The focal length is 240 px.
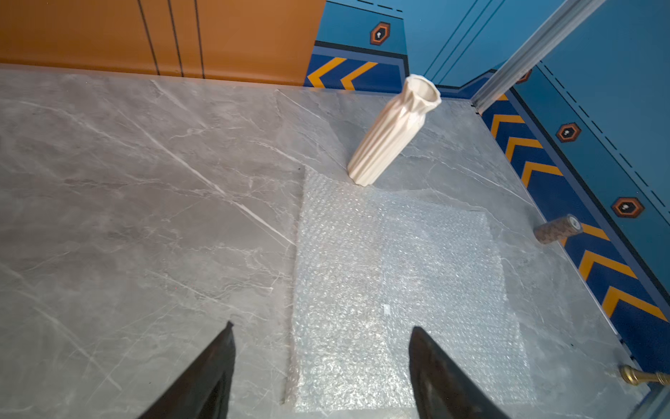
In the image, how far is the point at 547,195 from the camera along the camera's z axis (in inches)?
26.90

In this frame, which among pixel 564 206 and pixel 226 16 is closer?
pixel 226 16

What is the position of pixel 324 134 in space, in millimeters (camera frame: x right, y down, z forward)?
(-21, -137, 464)

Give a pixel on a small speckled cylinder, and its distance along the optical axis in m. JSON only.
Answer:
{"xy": [556, 229], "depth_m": 0.541}

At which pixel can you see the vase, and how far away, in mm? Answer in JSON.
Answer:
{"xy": [393, 131], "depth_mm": 339}

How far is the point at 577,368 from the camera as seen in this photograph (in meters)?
0.45

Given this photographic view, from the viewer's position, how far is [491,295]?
17.49 inches

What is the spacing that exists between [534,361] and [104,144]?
0.73m

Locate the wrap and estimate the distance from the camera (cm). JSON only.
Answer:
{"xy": [397, 283], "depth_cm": 38.7}

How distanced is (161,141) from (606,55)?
92.7 cm

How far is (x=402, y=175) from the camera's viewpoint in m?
0.49

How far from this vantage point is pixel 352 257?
378mm

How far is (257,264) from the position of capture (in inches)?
12.67

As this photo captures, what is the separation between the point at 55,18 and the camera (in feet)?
1.03

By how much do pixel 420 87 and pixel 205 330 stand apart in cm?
39.1

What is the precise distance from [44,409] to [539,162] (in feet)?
3.29

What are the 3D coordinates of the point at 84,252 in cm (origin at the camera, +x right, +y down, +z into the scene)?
(-28.4, 4.5, 26.0)

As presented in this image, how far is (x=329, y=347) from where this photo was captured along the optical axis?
1.024 ft

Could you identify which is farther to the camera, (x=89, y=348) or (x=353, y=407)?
(x=353, y=407)
